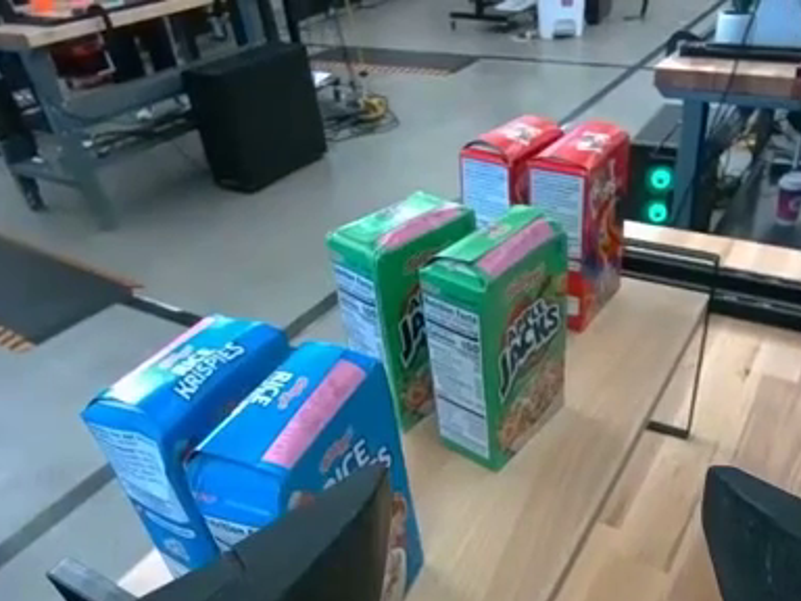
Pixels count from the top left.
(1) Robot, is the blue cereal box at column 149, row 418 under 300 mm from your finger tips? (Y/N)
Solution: Y
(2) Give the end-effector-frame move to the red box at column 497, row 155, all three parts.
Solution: left: 10 mm / up: 44 mm / forward: 357 mm
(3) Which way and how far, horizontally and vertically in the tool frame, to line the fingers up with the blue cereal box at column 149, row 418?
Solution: left: 133 mm / down: 38 mm
